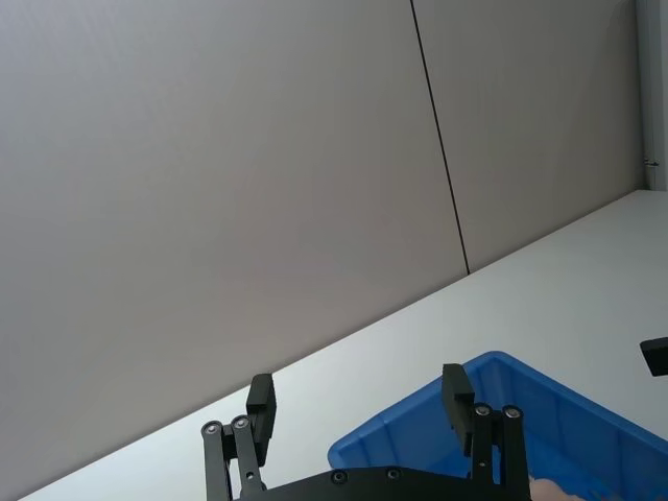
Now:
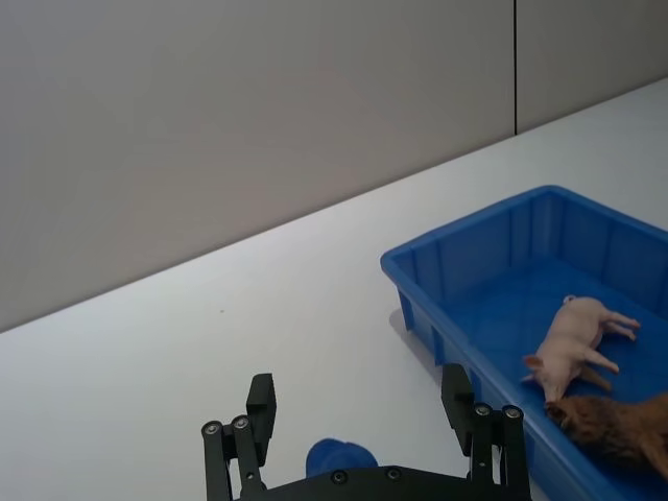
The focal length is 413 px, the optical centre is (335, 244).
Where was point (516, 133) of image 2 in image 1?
[468, 272]
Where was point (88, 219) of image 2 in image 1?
[29, 405]
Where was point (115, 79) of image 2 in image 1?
[69, 264]
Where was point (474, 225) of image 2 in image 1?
[423, 403]
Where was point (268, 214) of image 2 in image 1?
[227, 377]
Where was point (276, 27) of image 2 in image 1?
[228, 204]
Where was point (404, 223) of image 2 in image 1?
[364, 383]
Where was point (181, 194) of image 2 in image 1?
[133, 367]
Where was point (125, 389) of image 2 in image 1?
out of view
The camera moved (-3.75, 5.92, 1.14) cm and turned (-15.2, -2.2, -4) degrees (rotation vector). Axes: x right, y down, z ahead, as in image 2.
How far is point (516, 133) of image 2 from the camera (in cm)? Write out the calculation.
Same point in image 1: (468, 272)
Lens distortion: small
Without the rotation = (468, 272) rotated by (15.2, 2.2, 4) degrees = (489, 171)
Shift in y = 171 − 133 = 38 px
Pixels from centre = 171 − 244 = -73 px
Depth = (focal length × move down − pixels from centre × move ahead) ÷ shift = (413 × 5.92 − (-73) × 1.14) ÷ 38 = (2444.96 − (-83.22)) ÷ 38 = 2528.18 ÷ 38 = 66.5 cm
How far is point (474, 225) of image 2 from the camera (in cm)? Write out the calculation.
Same point in image 1: (423, 403)
Lens distortion: small
Without the rotation = (423, 403) rotated by (15.2, 2.2, 4) degrees = (427, 293)
Shift in y = 293 − 225 = 68 px
Pixels from centre = 293 − 244 = 49 px
Depth = (focal length × move down − pixels from centre × move ahead) ÷ shift = (413 × 5.92 − 49 × 1.14) ÷ 68 = (2444.96 − 55.86) ÷ 68 = 2389.1 ÷ 68 = 35.1 cm
